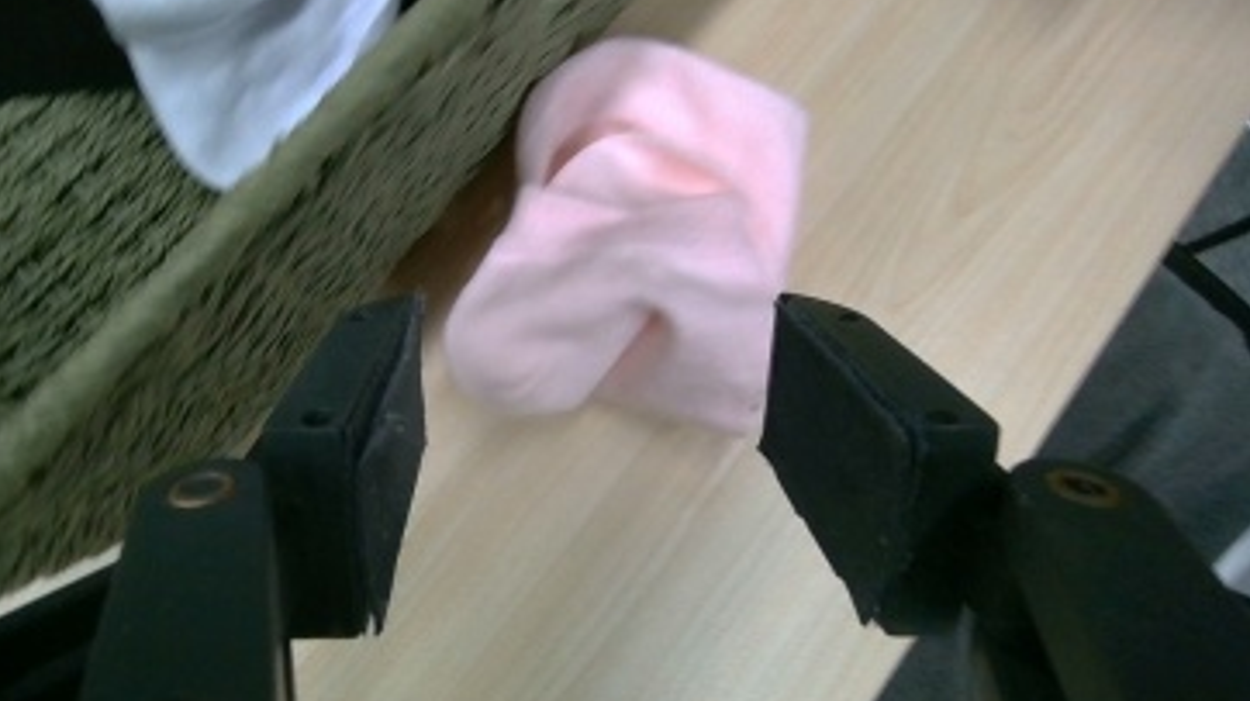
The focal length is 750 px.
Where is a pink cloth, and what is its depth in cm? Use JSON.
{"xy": [647, 253], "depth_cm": 19.2}
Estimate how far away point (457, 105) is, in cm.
15.1
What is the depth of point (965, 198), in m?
0.262
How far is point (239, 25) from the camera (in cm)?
18.6
